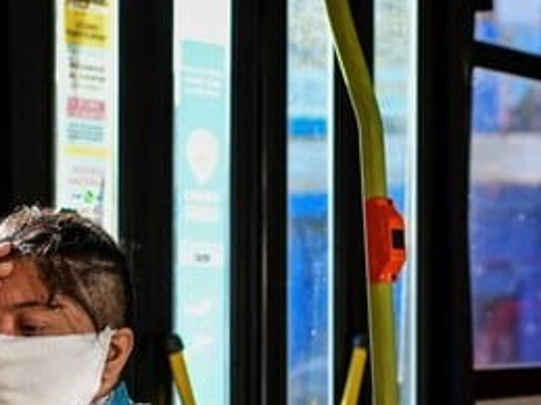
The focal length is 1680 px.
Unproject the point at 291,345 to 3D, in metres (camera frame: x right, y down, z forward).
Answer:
(0.05, 0.32, 3.76)

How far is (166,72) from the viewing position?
11.4 feet

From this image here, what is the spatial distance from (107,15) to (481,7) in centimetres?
135

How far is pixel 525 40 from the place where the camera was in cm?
460

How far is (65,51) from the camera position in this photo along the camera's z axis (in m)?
3.28

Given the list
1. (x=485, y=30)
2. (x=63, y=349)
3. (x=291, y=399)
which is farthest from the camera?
(x=485, y=30)

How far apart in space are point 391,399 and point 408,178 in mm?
1481

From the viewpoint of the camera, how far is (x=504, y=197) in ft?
15.3

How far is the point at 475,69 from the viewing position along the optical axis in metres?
4.40

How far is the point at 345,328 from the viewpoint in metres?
3.87

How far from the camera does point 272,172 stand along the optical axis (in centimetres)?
369

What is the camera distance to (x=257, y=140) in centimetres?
366

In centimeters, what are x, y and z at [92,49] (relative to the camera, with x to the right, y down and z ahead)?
(-35, -30, 333)

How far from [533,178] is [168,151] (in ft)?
5.46

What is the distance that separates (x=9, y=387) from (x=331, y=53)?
202 cm

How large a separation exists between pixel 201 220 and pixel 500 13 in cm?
137

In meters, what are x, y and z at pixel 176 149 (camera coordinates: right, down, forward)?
(-0.19, -0.11, 3.49)

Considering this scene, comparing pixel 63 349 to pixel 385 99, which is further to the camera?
pixel 385 99

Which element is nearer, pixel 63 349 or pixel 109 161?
pixel 63 349

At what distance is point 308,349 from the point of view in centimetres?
381

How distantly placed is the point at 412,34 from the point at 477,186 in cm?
58

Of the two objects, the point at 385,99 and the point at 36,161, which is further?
the point at 385,99

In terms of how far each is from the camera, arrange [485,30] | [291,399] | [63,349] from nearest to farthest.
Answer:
1. [63,349]
2. [291,399]
3. [485,30]
